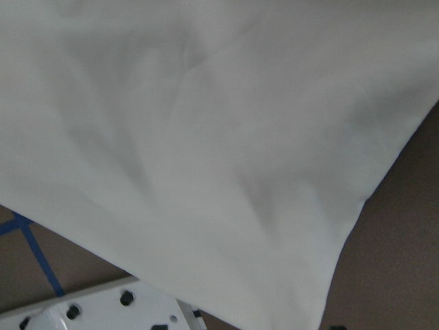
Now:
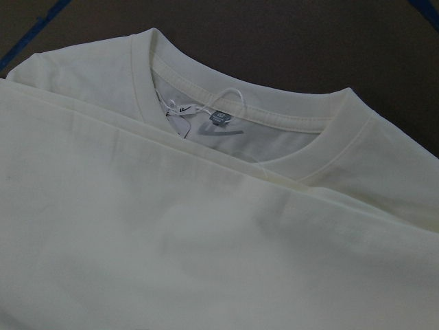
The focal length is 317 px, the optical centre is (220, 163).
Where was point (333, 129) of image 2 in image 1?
out of view
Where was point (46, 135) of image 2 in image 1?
out of view
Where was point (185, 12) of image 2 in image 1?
out of view
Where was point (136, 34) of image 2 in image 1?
out of view
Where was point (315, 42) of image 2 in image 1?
out of view
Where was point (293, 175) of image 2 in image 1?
out of view
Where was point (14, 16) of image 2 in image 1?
out of view
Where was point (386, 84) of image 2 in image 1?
out of view
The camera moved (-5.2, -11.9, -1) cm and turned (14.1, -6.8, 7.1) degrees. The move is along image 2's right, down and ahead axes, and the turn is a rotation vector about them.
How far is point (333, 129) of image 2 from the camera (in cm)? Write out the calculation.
Match in image 1: out of view, so can't triangulate
Depth ~ 22.9 cm
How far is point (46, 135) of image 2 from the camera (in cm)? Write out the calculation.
Match in image 1: out of view, so can't triangulate
Depth ~ 31.6 cm
